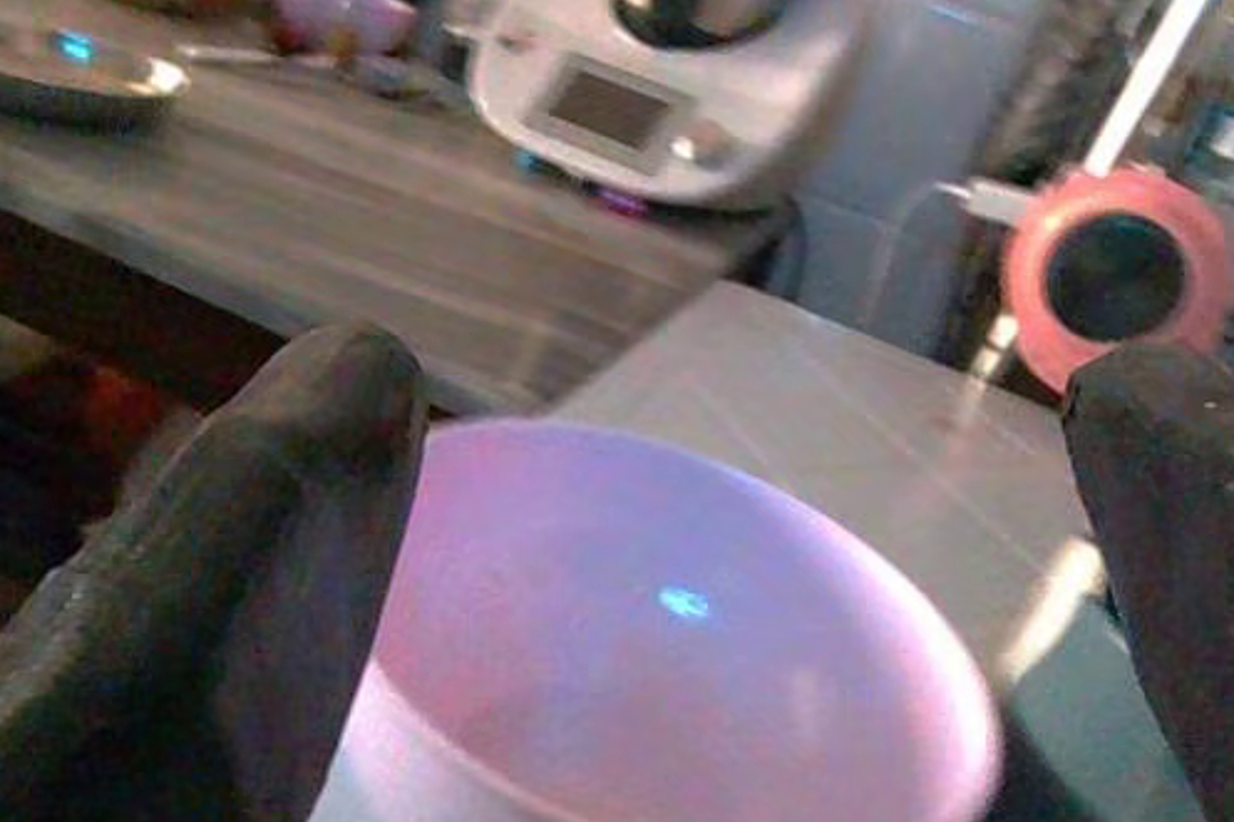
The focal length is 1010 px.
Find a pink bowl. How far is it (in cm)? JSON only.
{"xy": [316, 1], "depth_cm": 101.3}
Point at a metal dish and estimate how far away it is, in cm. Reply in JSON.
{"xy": [130, 88], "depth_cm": 63.9}
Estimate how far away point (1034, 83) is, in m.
0.957
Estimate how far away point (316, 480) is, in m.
0.071
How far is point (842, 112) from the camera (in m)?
0.876
